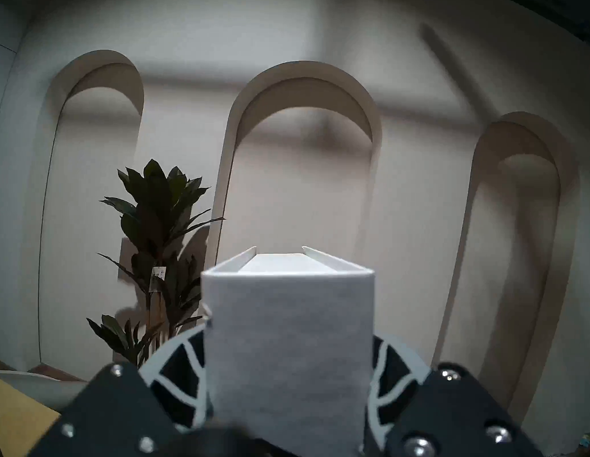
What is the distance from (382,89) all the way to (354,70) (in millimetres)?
177

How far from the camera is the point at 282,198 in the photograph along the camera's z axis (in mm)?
1609

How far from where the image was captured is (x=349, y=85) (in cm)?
148.7

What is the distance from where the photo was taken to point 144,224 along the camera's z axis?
1149mm

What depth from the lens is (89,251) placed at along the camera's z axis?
1.631 meters

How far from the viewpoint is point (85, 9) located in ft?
4.693

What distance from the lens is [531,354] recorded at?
4.937ft

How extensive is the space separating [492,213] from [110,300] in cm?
241.4

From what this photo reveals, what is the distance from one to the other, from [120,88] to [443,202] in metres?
2.026

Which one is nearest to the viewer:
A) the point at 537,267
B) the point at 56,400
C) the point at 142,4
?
the point at 56,400

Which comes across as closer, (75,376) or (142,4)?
(142,4)

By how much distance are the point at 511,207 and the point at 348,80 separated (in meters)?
1.230

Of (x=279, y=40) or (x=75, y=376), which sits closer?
(x=279, y=40)

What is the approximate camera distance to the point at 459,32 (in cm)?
137.2

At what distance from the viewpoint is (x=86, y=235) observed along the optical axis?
163.2 cm

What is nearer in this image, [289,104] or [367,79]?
[367,79]

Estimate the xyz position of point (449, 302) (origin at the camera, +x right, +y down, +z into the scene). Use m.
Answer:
(0.920, 0.434, 1.582)

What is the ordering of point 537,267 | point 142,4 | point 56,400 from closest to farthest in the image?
1. point 56,400
2. point 142,4
3. point 537,267

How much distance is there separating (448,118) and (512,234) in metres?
0.825

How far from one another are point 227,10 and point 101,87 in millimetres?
957

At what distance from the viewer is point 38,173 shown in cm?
155.3

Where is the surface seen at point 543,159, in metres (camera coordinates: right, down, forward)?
(1.579, -0.452, 1.548)

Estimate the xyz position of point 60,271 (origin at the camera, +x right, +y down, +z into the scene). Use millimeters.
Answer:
(-1577, 279, 1644)
